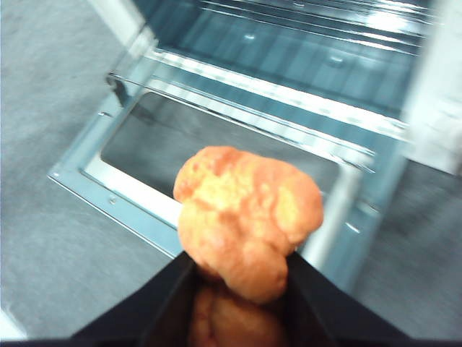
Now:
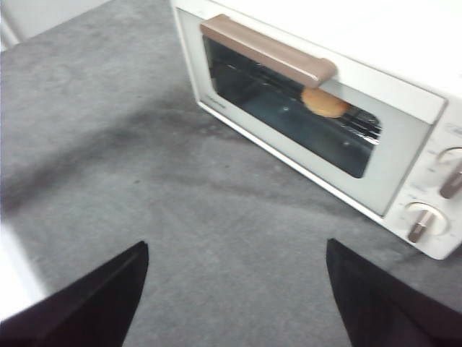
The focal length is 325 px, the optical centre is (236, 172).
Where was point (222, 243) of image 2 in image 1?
hidden
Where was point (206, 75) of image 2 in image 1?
[132, 23]
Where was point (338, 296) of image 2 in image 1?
on the gripper
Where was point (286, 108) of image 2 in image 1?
[250, 37]
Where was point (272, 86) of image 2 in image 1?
[226, 13]
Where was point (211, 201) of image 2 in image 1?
hidden
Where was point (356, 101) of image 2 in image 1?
out of view
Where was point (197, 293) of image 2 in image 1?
hidden
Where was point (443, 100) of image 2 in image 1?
out of view
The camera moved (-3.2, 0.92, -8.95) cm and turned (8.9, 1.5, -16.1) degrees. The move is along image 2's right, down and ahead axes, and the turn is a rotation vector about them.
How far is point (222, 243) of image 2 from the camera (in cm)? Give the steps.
Match in image 1: hidden, so can't triangulate
Depth by eye ≈ 37.9 cm
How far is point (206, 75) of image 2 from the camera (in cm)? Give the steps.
Match in image 1: (132, 23)
Lens distortion: small
Corrected for the turn = (132, 23) rotated by (-8.9, -1.5, 16.1) degrees = (166, 57)
Shift in x = 166 − 206 = -40 px
Pixels from centre = 166 − 236 = -70 px
Depth = (focal length × move right − pixels from centre × move ahead) ÷ shift = (325 × (-3.2) − (-70) × (-8.95)) ÷ (-40) = (-1040 − 626.5) ÷ (-40) = -1666.5 ÷ (-40) = 41.7 cm
